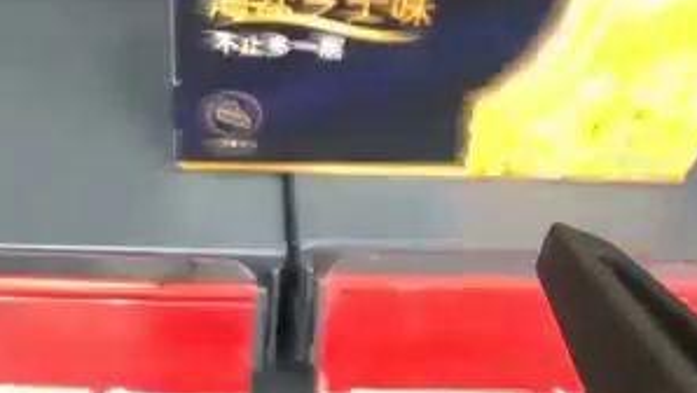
distance from camera to the spot at pixel [429, 209]?
a. 24.2 centimetres b. 13.8 centimetres
a
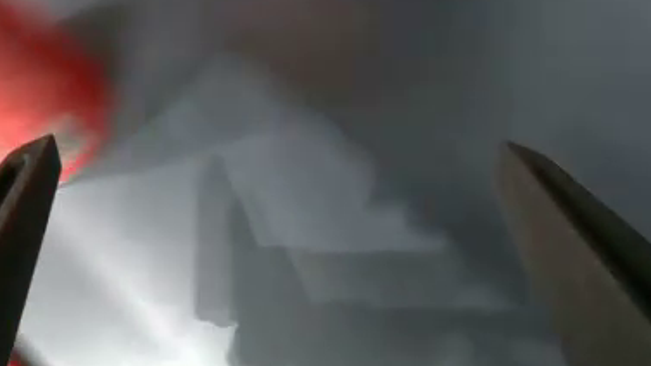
distance from camera to the spot at pixel [382, 109]?
a. 59.0 centimetres b. 90.1 centimetres c. 25.3 centimetres d. 38.7 centimetres
c
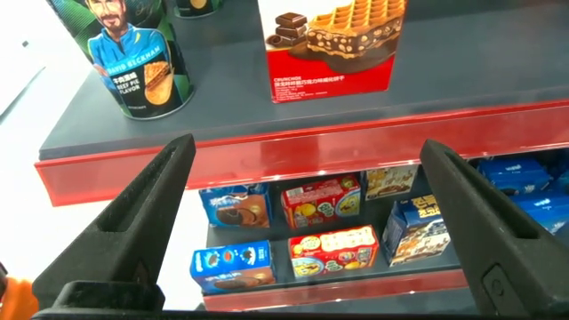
distance from camera to the spot at pixel [405, 221]?
a. 23.8 centimetres b. 41.9 centimetres
b
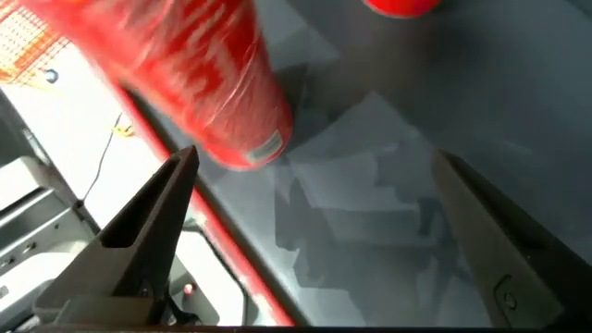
distance from camera to the spot at pixel [289, 241]?
a. 22.0 centimetres b. 38.9 centimetres c. 12.5 centimetres
a
